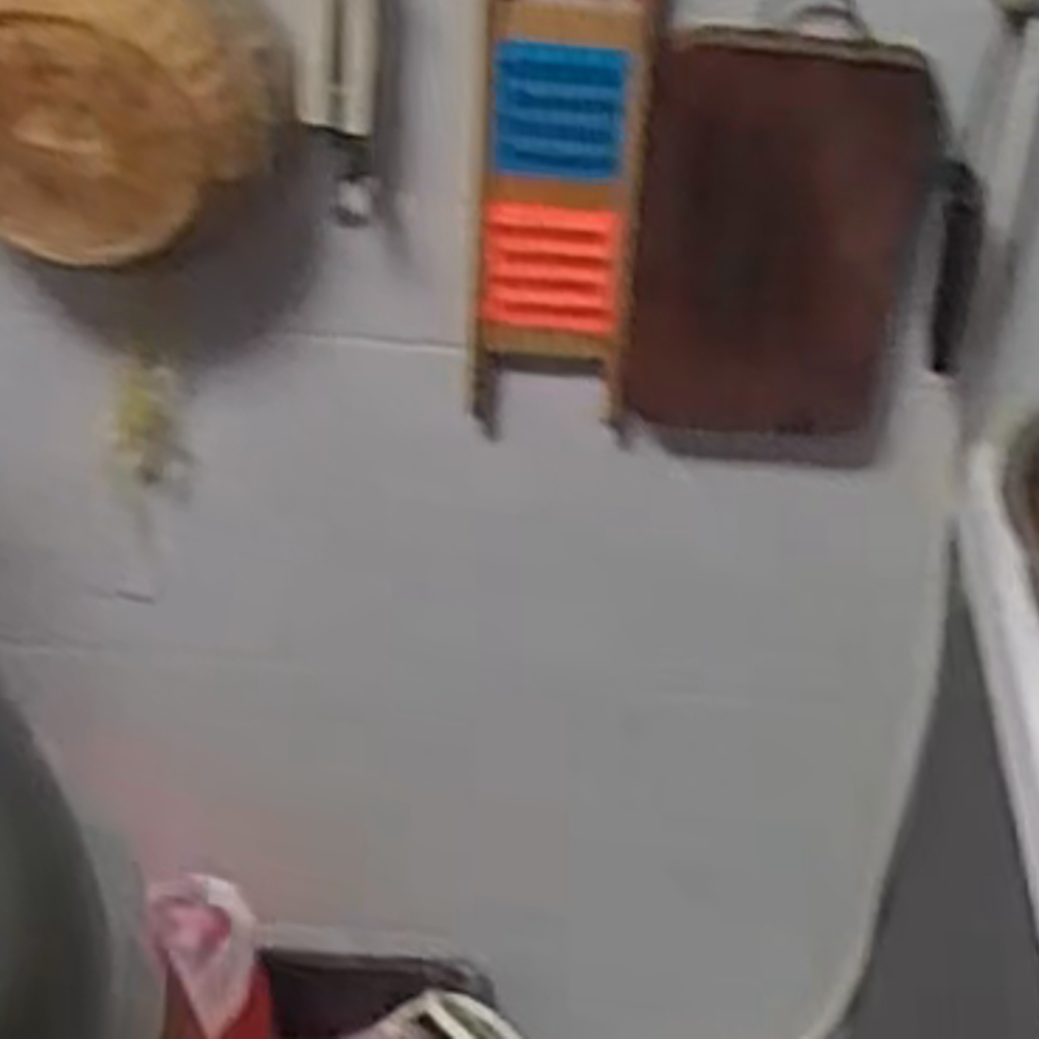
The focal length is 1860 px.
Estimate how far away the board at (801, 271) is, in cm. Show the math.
Edges: (804, 33), (753, 461)
Actual size ≈ 28.5 cm
Size in pixels = √((804 - 753)² + (461 - 33)²) = 431 px
Distance = focal length × actual size / size in pixels = 1860 × 28.5 / 431 = 123.0 cm
